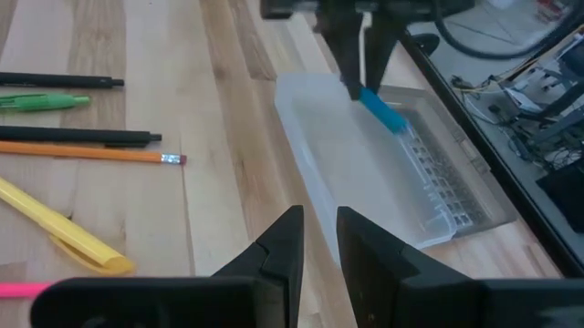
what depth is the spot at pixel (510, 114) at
Roughly 280.0cm
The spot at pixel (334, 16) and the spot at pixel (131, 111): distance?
Roughly 19.5cm
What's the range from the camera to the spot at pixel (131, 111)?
Roughly 26.5cm
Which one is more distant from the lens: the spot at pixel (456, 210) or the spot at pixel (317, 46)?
The spot at pixel (317, 46)
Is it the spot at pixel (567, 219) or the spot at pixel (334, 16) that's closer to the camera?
The spot at pixel (334, 16)
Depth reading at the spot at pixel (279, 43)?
Roughly 42.2cm
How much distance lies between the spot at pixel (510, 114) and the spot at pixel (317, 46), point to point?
Roughly 311.9cm
